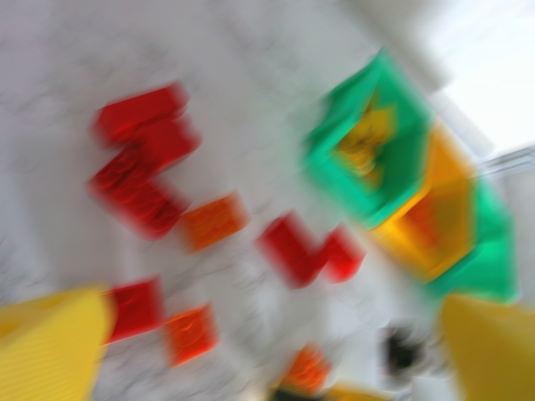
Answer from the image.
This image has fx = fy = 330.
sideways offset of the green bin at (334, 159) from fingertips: Right by 6.7 cm.
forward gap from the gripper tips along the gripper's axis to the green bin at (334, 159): 25.5 cm.
